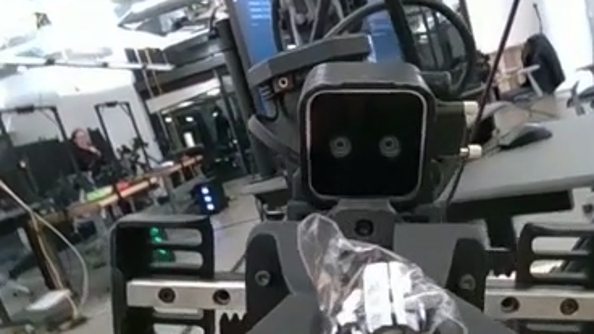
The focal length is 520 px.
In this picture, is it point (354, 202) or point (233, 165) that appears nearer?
point (354, 202)

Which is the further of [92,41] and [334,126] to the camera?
[92,41]

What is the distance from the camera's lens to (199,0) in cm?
586.9

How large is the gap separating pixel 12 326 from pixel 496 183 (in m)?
4.446

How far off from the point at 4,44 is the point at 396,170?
6217mm

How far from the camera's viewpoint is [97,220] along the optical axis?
4.790m

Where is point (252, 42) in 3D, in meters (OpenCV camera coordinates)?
(-0.092, -0.259, 1.127)

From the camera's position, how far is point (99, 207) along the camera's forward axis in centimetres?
480.2

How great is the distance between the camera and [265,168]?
1227 millimetres

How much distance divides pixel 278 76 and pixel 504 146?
102.1 centimetres

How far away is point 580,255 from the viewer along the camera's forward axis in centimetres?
18.6

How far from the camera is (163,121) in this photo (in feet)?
19.406

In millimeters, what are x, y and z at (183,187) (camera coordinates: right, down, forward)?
(-1267, 244, 5905)

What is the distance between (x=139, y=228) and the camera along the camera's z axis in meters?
0.197

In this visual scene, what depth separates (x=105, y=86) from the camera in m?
5.789

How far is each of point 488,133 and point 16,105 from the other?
5.383 m

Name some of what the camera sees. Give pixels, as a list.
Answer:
- crinkled clear packet [373,310]

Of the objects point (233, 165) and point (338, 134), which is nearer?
point (338, 134)
